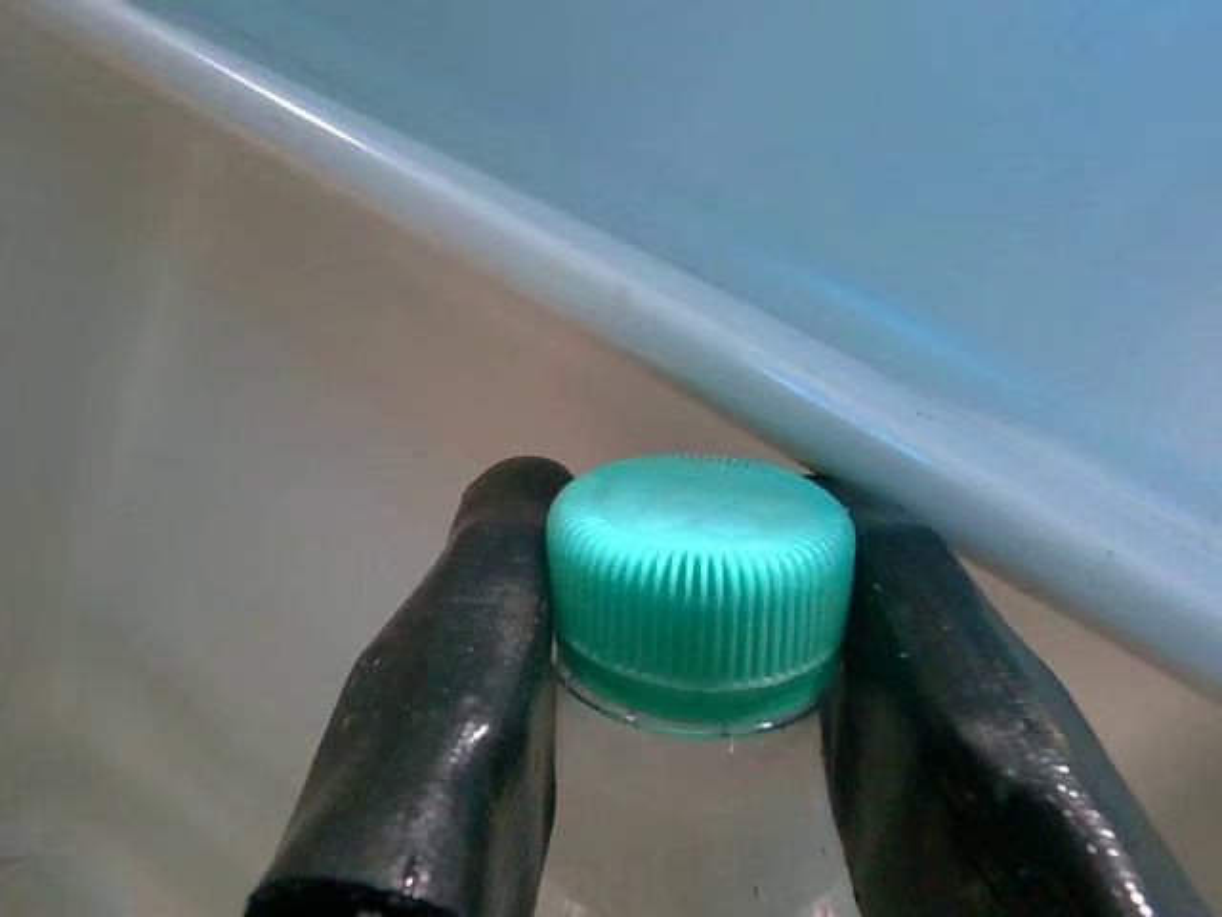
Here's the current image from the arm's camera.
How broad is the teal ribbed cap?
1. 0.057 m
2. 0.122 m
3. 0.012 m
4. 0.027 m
4.
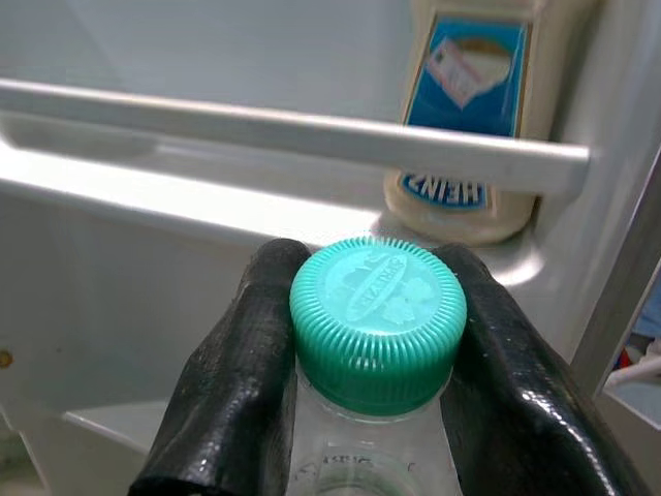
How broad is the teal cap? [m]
0.028 m
